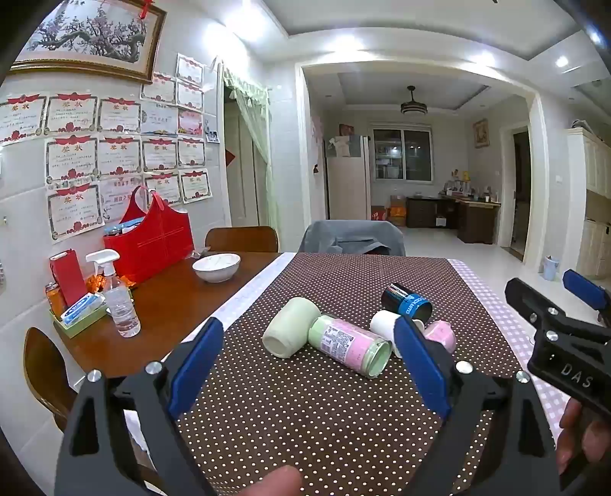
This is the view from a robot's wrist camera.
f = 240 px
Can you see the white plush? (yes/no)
No.
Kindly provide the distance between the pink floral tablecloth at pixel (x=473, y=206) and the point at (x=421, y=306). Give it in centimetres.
I can't answer that: there isn't a pink floral tablecloth in the photo.
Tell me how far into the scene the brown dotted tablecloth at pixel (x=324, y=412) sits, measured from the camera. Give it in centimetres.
Roughly 26.9 centimeters.
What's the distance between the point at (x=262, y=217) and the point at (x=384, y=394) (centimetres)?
Roughly 243.3 centimeters.
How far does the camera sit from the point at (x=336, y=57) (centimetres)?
Roughly 190.3 centimeters.
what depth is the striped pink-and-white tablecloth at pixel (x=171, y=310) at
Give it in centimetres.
The camera can't see the striped pink-and-white tablecloth from here.
